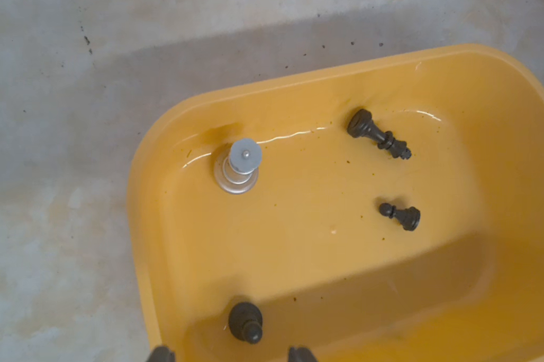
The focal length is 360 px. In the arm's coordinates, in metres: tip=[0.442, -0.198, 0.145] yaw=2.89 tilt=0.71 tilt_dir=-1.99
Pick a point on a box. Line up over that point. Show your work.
Box: at (306, 257)
Spot straight below the gripper: (190, 291)
Offset right in the picture ≈ 0.075 m
Offset up in the picture ≈ 0.018 m
Picture right, in the arm's axes = (cos(yaw), sin(yaw)) = (cos(2.89), sin(2.89)) = (-0.969, 0.249)
Picture up, in the arm's axes = (-sin(yaw), cos(yaw)) = (-0.249, -0.969)
Move = offset right * picture right + offset up * picture up = 0.075 * (-0.969, 0.249) + 0.018 * (-0.249, -0.969) = (-0.077, 0.001) m
Target = tip + move = (0.442, -0.198) + (-0.077, 0.001) = (0.365, -0.197) m
Length of the move = sqrt((-0.077)^2 + 0.001^2) = 0.077 m
Lined up already (within 0.02 m)? 0.077 >= 0.02, so no
